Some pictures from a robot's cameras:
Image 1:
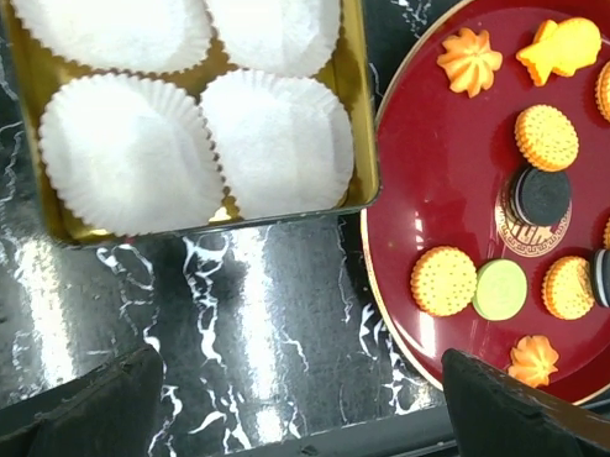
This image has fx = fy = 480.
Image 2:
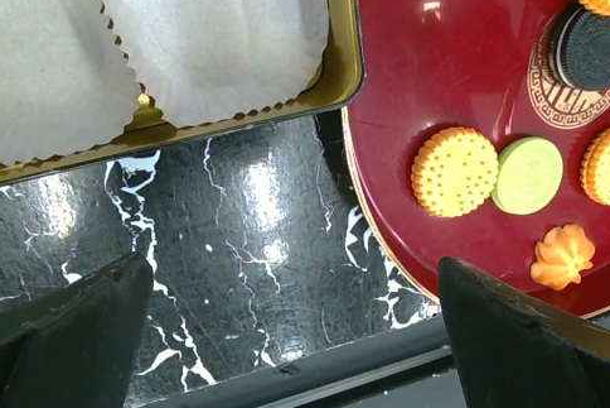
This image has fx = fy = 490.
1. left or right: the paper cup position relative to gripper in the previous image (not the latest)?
left
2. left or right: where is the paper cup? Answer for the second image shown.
left
